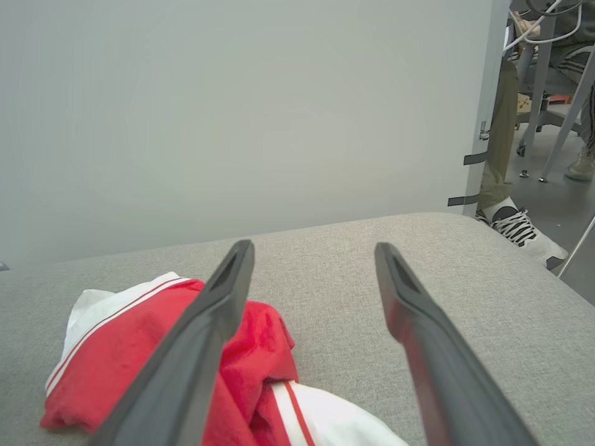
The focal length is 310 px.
[request] From where the camera sits, does pixel 559,289 lie nearer than pixel 440,75?
[reply] yes
[request] Which is further into the scene, pixel 504,251 or pixel 468,395? Reply in plain English.
[reply] In terms of distance to the camera, between pixel 504,251 and pixel 468,395 the larger belongs to pixel 504,251.
[request] For this image, determine the depth of pixel 330,65. Reply in plain English.
[reply] The z-distance from the camera to pixel 330,65 is 54.4 cm.
[request] How far is pixel 179,23 from where the picture was taken? Reply in plain English.
[reply] The range from the camera to pixel 179,23 is 51.7 cm.
[request] Give the depth of pixel 81,31 relative to the camera. Reply in plain English.
[reply] Pixel 81,31 has a depth from the camera of 52.4 cm.
